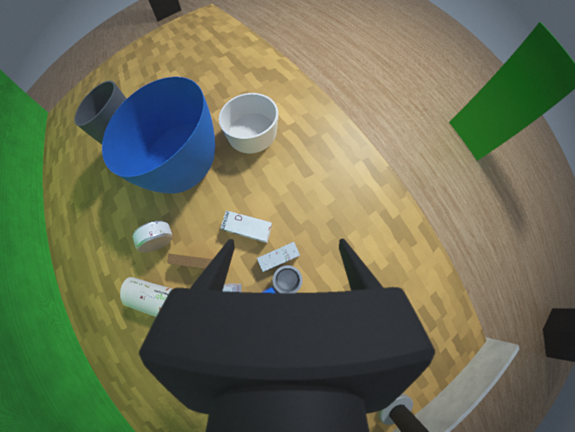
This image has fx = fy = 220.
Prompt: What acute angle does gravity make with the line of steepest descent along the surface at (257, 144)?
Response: 4°

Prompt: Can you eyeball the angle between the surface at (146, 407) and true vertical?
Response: 90°

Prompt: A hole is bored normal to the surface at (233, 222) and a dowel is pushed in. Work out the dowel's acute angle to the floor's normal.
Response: 0°

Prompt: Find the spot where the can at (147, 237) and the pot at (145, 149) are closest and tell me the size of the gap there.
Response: 61 millimeters

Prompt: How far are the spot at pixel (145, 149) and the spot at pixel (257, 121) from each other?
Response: 297 millimeters

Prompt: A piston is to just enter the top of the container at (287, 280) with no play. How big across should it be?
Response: 45 millimeters

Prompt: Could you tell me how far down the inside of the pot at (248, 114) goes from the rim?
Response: 68 millimeters

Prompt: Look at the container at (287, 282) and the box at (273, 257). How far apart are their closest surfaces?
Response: 7 millimeters

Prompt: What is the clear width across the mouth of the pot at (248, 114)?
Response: 122 millimeters

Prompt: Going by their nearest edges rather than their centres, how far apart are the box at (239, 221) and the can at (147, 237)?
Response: 107 millimeters

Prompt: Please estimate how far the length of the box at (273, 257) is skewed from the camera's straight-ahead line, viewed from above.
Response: 61°

